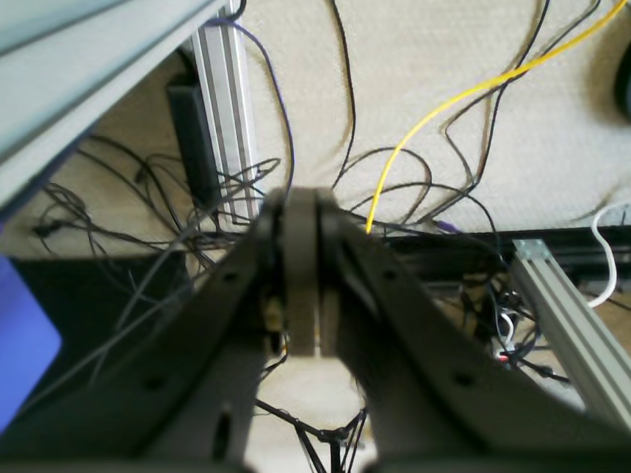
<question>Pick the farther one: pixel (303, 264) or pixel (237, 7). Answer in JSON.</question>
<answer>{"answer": "pixel (237, 7)"}</answer>
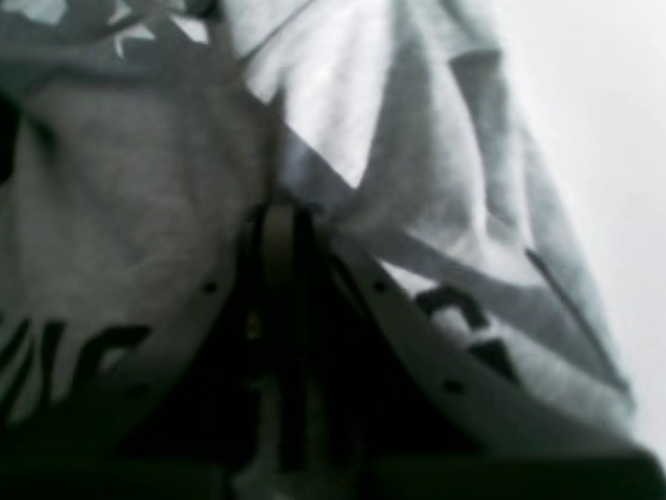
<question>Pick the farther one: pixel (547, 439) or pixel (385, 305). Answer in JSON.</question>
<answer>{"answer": "pixel (385, 305)"}</answer>
